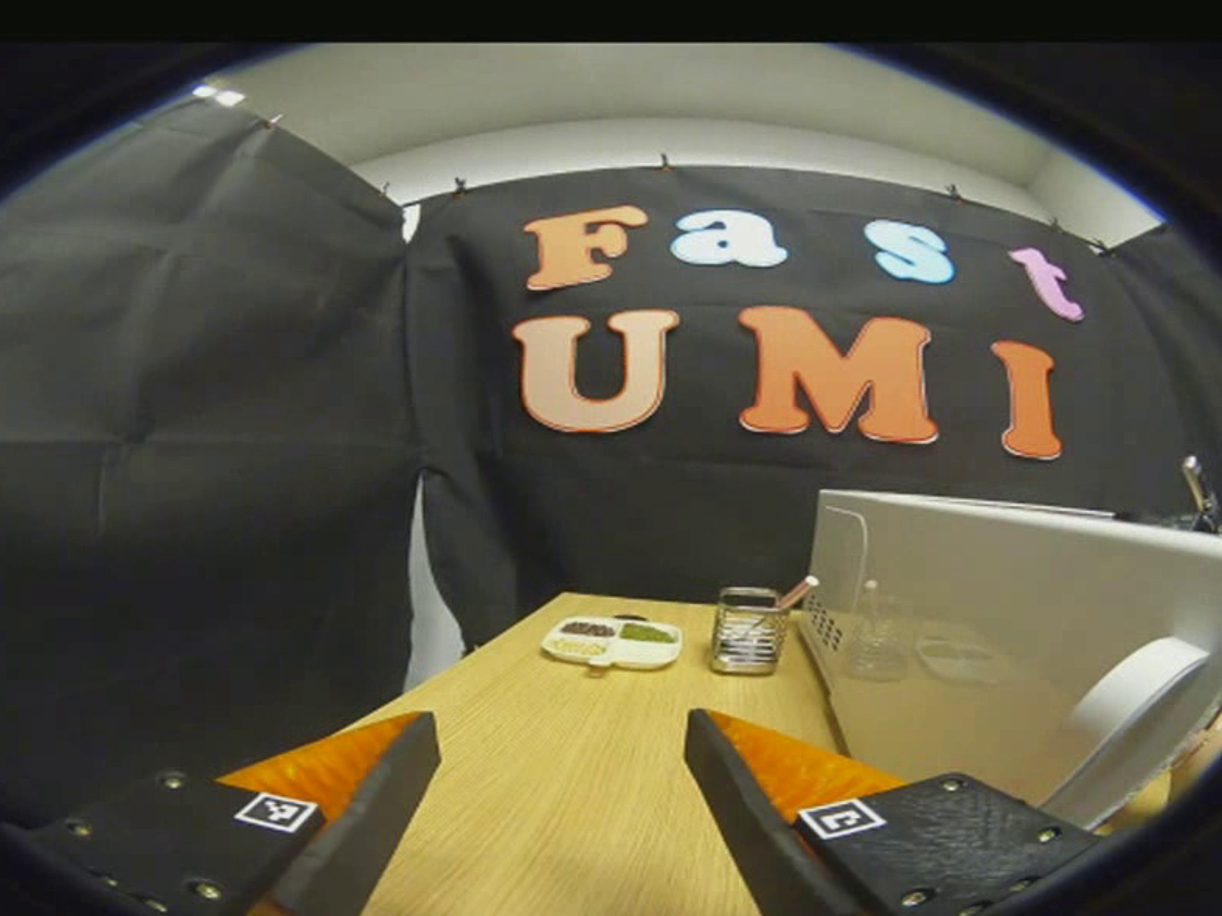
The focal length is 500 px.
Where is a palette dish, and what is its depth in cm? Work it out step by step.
Location: (597, 640)
Edge pixels: (544, 639), (680, 645)
Size in the image = √((680 - 544)² + (645 - 639)²) = 136 px
True size ≈ 16.8 cm
Distance from the camera = focal length × true size / size in the image = 500 × 16.8 / 136 = 61.8 cm
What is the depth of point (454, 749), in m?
0.343
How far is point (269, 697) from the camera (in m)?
0.680
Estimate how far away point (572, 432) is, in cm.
93.5
